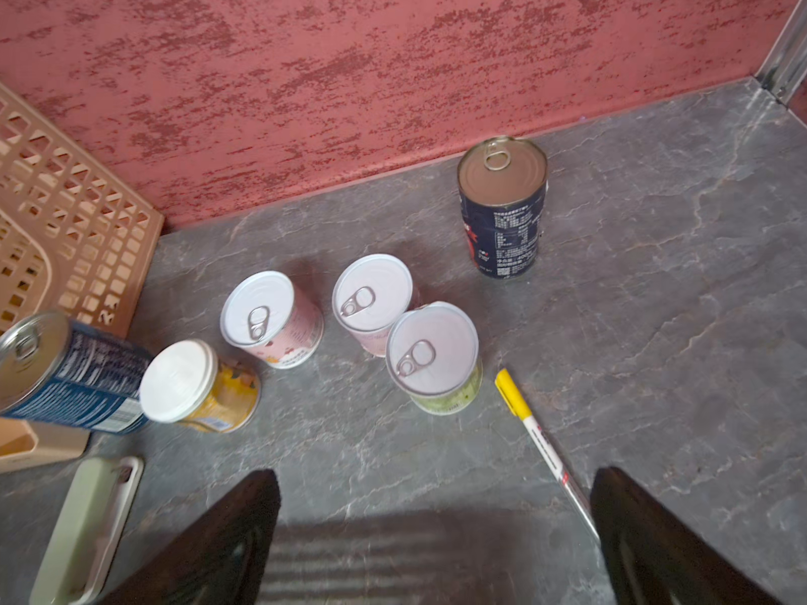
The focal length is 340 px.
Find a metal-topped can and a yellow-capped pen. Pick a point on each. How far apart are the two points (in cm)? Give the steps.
Metal-topped can: at (504, 167), depth ≈ 28.2 cm
Yellow-capped pen: at (511, 394), depth ≈ 29.1 cm
Offset in the image plane ≈ 17.8 cm
Depth offset = 29.1 − 28.2 = 0.9 cm
Straight-line distance = √(offset in the image plane² + depth offset²) = √(17.8² + 0.9²) = 17.8 cm
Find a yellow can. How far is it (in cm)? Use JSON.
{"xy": [201, 391], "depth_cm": 28.2}
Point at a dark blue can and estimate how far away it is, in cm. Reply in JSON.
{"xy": [57, 372], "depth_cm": 27.5}
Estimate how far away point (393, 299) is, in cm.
30.0
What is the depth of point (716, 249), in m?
0.324
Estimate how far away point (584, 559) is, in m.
0.240
